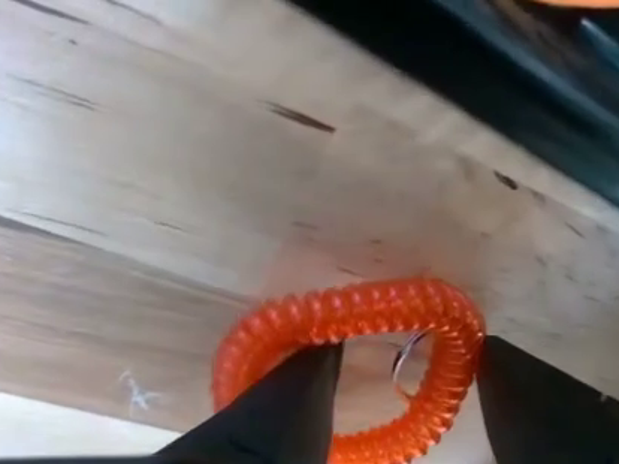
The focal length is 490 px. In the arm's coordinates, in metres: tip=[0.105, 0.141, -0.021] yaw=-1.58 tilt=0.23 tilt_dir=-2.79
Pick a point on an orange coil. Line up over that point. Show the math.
Orange coil: pixel (414, 304)
Where the gripper would land: (414, 351)
Gap right in the picture ≈ -0.002 m
Gap up in the picture ≈ 0.019 m
Picture right, in the arm's axes = (cos(yaw), sin(yaw)) = (cos(-1.58), sin(-1.58)) = (-0.009, -1.000)
Picture up, in the arm's axes = (-sin(yaw), cos(yaw)) = (1.000, -0.009)
Move = gap right × picture right + gap up × picture up = -0.002 × (-0.009, -1.000) + 0.019 × (1.000, -0.009) = (0.019, 0.002) m
New position = tip + move = (0.105, 0.141) + (0.019, 0.002) = (0.124, 0.143) m
Length of the move = √(0.019² + 0.002²) = 0.019 m
Lined up already (within 0.02 m)? 0.019 < 0.02, so yes
